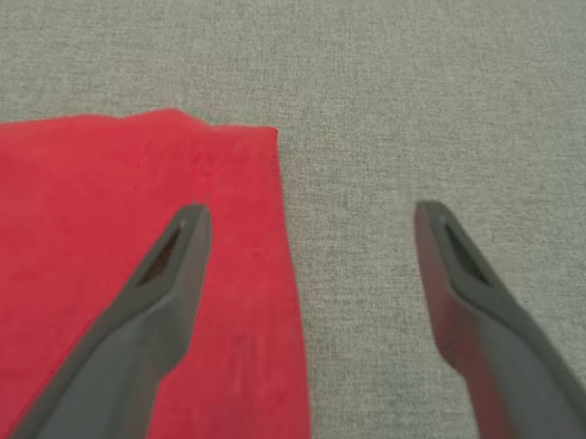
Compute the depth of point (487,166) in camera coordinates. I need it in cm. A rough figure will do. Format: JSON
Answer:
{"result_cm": 22}
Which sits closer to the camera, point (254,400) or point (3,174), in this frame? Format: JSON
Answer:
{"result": "point (254,400)"}
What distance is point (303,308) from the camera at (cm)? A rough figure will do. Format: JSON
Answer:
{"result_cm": 19}
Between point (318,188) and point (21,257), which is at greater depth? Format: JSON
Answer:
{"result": "point (318,188)"}
